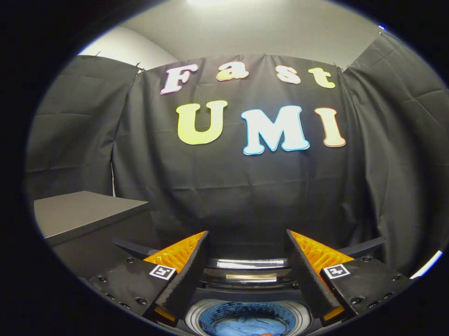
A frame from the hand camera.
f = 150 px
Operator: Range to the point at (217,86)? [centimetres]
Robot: 89.4 cm.
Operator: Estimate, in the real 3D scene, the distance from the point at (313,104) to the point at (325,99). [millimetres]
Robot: 123 mm.
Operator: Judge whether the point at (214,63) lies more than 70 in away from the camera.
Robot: No.
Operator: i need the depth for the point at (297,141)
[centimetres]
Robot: 72.7 cm.
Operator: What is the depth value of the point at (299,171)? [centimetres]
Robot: 71.2 cm.
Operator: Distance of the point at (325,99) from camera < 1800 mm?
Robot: Yes.
